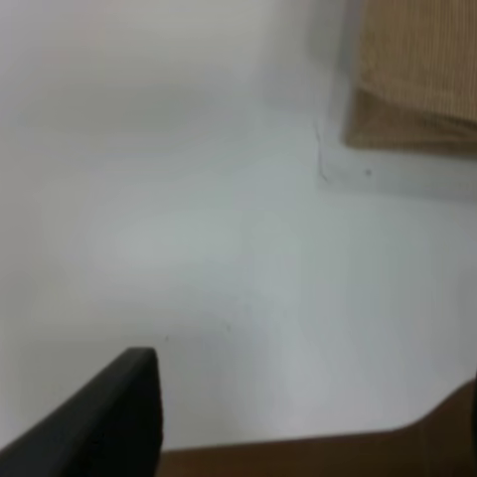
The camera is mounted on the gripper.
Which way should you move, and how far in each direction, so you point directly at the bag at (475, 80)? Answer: right: 9 cm and up: 3 cm
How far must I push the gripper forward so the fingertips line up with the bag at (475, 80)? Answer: around 23 cm
